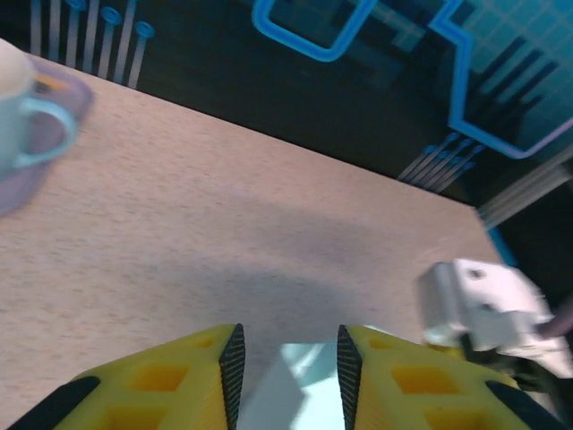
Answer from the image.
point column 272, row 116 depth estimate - 21.3 inches
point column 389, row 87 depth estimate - 20.8 inches
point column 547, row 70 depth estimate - 21.3 inches
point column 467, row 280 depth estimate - 7.4 inches
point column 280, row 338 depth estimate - 14.2 inches
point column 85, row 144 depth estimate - 15.0 inches
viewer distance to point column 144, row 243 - 13.7 inches
